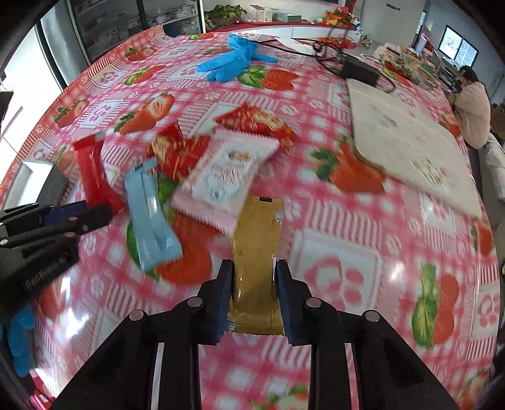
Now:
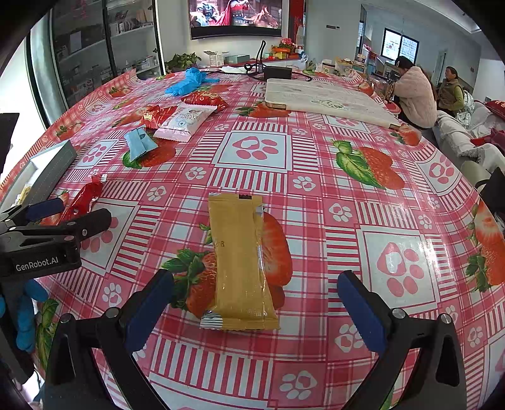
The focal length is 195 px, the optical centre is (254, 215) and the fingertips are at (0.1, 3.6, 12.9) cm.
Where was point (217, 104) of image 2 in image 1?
[280, 138]
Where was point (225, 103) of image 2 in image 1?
[292, 134]
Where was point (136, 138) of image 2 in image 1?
[142, 209]
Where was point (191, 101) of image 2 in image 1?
[235, 126]
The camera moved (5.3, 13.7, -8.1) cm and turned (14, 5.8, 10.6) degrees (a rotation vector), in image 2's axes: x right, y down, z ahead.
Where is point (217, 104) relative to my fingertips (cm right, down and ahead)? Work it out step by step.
Same point in image 1: (280, 138)
Lens distortion: too large to triangulate
Estimated depth ≈ 24.5 cm
Right of the camera ≈ -5.2 cm
Down from the camera ≈ -16.0 cm
Offset = (right, down, depth) - fingertips = (-5.2, -16.0, 24.5) - (0.1, 3.6, 12.9) = (-5.3, -19.6, 11.6) cm
Between the fingers? no
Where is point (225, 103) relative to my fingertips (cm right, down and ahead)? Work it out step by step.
Same point in image 1: (292, 134)
Lens distortion: too large to triangulate
Estimated depth ≈ 25.6 cm
Right of the camera ≈ -4.4 cm
Down from the camera ≈ -16.9 cm
Offset = (right, down, depth) - fingertips = (-4.4, -16.9, 25.6) - (0.1, 3.6, 12.9) = (-4.5, -20.5, 12.7) cm
Between the fingers? no
